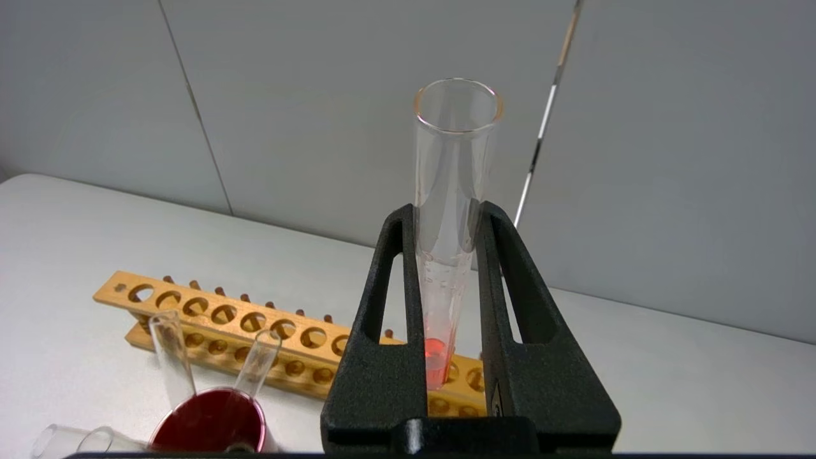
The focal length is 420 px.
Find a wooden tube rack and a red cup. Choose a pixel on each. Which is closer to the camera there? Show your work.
Wooden tube rack: pixel (222, 319), depth ≈ 38.9 cm
Red cup: pixel (217, 422), depth ≈ 32.6 cm
Compare the depths: 32.6 < 38.9
Closer: red cup
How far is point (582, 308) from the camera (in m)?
0.511
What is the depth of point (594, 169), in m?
0.409
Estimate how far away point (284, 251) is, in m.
0.562
